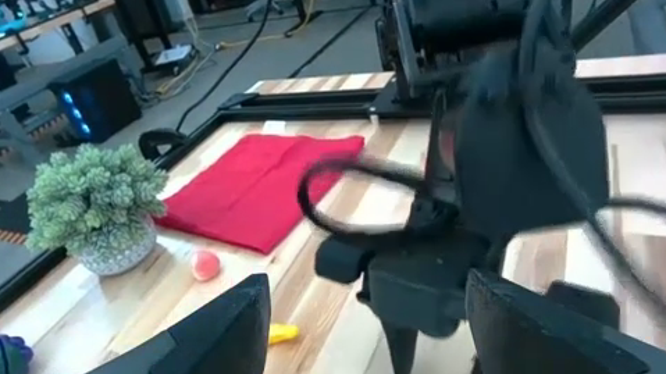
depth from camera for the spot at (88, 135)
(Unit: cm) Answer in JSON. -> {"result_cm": 341.2}
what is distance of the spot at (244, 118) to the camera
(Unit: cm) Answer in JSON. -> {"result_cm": 83.6}
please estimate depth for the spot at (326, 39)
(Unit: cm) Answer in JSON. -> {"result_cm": 418.6}
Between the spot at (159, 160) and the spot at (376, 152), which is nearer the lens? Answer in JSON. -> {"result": "spot at (376, 152)"}
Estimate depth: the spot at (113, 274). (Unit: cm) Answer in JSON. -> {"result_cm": 51.9}
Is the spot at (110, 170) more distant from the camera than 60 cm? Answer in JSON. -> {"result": false}
